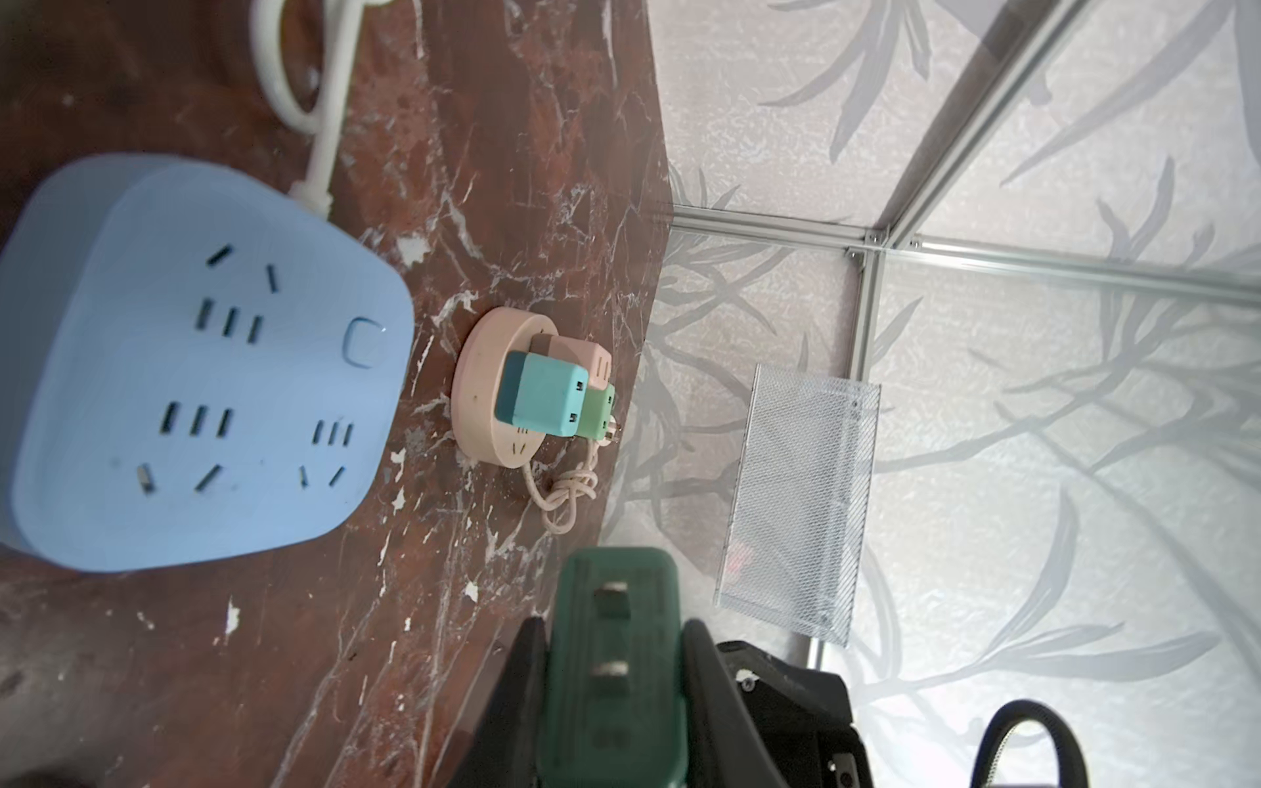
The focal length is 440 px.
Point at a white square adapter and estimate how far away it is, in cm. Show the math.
Location: (207, 329)
Opposite edges: (207, 164), (207, 559)
Apparent span = 559 - 164 = 395 px
Real span: about 9.7 cm
Depth = focal length * real span / apparent span = 440 * 9.7 / 395 = 10.8 cm
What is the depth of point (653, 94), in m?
0.547
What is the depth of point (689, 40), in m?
0.530
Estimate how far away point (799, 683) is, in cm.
20.0
